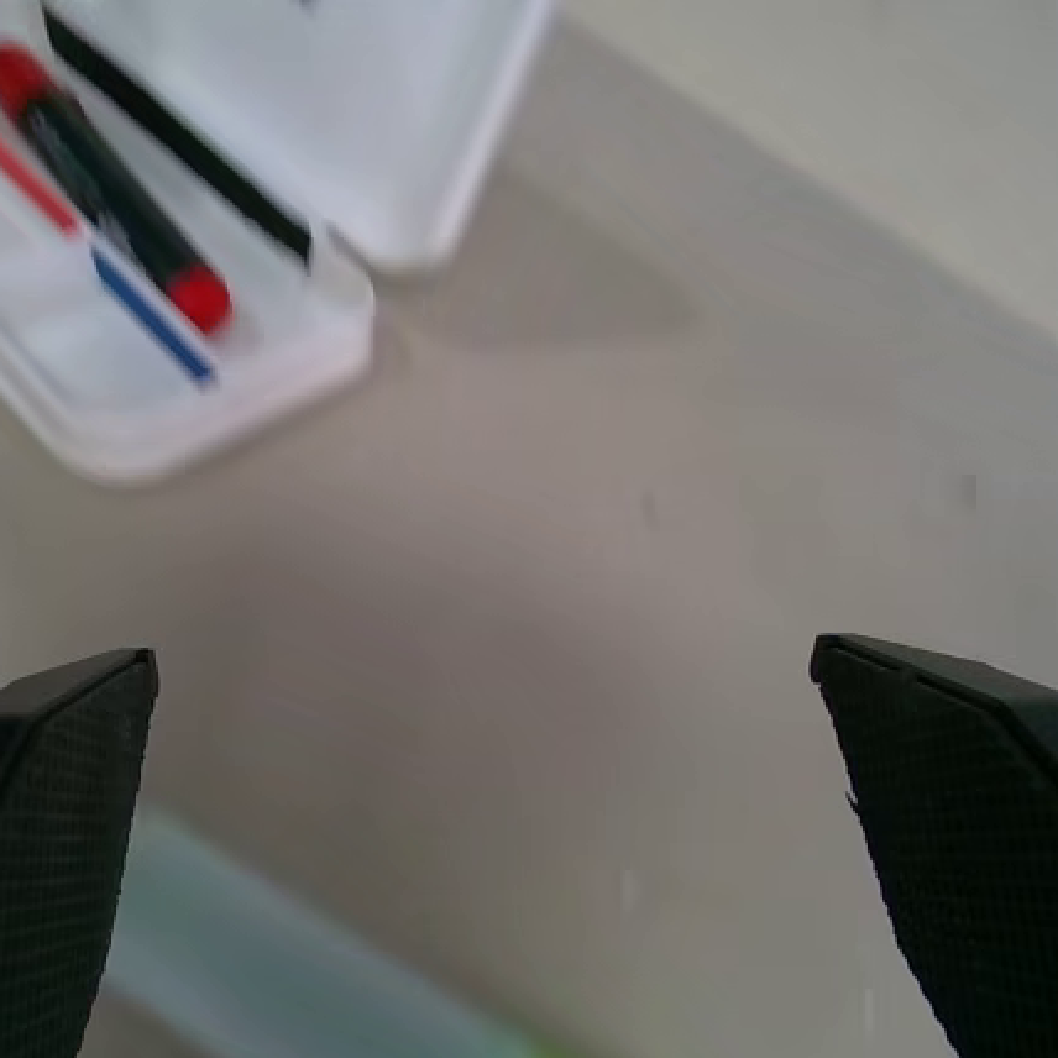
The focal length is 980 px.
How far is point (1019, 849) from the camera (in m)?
0.070
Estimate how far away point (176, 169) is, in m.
0.282
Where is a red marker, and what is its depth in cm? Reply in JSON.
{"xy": [102, 186], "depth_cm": 25.5}
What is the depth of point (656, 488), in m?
0.243
